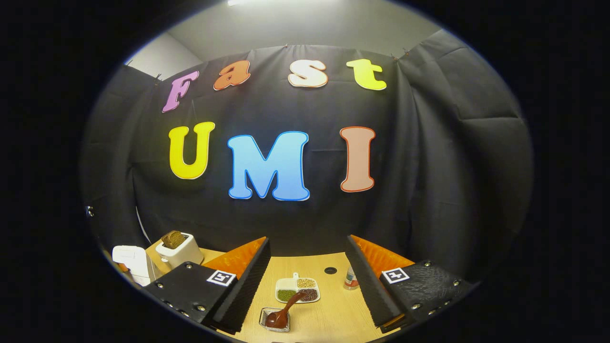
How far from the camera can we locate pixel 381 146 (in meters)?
0.584

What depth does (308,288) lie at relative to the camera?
1.301 ft

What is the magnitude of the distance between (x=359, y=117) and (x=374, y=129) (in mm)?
86

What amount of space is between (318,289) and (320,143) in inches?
24.78

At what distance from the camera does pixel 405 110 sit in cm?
55.8

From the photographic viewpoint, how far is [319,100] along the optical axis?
22.66 inches

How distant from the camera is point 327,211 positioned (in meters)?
0.597

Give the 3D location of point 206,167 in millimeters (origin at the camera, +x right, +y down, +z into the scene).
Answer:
(-434, -32, 565)

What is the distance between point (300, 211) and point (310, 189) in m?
0.108

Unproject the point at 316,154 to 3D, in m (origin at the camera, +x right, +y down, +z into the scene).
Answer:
(0.041, -0.088, 0.580)

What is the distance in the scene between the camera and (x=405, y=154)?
56.5cm

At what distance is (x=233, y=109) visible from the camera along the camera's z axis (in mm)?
562

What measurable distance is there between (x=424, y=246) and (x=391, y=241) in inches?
7.06

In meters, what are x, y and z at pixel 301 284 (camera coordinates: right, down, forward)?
(-0.017, 0.460, 0.424)

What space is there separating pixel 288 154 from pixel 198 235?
0.651 meters

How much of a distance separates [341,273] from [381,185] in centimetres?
44.9

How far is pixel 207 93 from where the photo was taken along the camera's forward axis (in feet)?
1.807

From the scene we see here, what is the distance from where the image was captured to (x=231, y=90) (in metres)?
0.558
